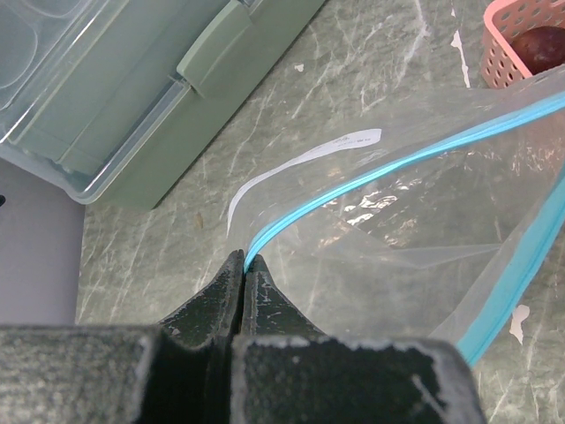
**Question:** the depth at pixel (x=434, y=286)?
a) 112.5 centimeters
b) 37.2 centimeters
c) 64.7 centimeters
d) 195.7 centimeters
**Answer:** b

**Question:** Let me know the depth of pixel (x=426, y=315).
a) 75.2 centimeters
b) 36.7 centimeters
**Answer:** b

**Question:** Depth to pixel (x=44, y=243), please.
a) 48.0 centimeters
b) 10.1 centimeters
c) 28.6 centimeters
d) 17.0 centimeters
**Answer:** a

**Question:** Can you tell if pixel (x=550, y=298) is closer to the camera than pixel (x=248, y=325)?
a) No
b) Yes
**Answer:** a

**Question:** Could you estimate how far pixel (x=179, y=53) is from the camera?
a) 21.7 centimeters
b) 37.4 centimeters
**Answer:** b

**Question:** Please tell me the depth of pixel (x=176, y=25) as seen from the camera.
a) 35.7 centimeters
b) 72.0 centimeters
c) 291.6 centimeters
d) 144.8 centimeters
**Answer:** a

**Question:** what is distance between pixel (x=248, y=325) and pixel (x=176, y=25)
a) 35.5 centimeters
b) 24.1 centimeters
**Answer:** a

